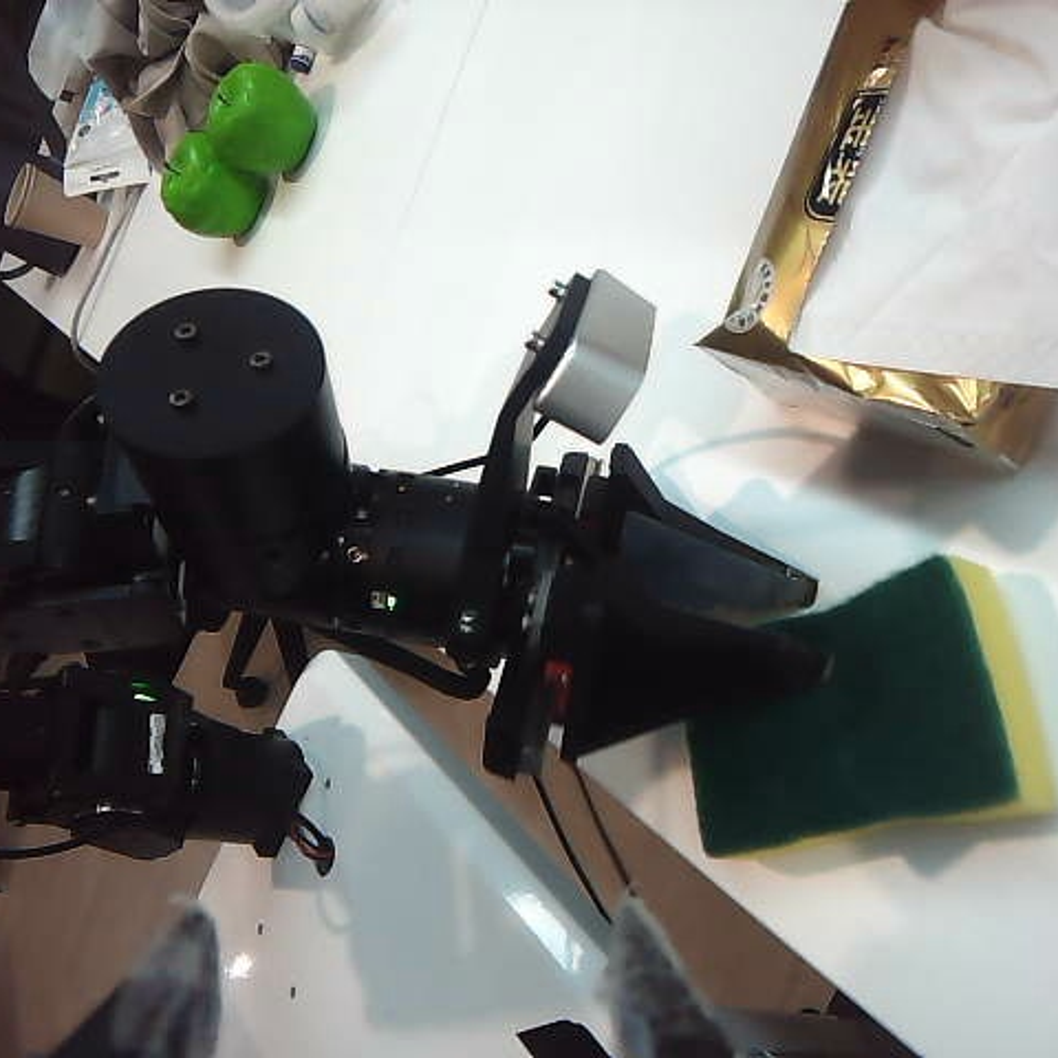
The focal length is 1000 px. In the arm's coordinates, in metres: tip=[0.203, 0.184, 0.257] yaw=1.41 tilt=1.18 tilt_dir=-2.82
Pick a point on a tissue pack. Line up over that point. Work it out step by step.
Tissue pack: pixel (944, 221)
Where the gripper would land: right of the image
Gap right in the image ~ -0.007 m
Gap up in the image ~ 0.186 m
Image right, in the arm's axes = (cos(yaw), sin(yaw)) = (cos(1.41), sin(1.41)) = (0.160, 0.987)
Image up, in the arm's axes = (-sin(yaw), cos(yaw)) = (-0.987, 0.160)
Move = gap right * image right + gap up * image up = -0.007 * (0.160, 0.987) + 0.186 * (-0.987, 0.160) = (-0.185, 0.023) m
Goal = tip + move = (0.203, 0.184) + (-0.185, 0.023) = (0.018, 0.207) m
Length of the move = sqrt((-0.185)**2 + 0.023**2) = 0.186 m
Lined up to begin with (within 0.02 m)? 0.186 >= 0.02, so no
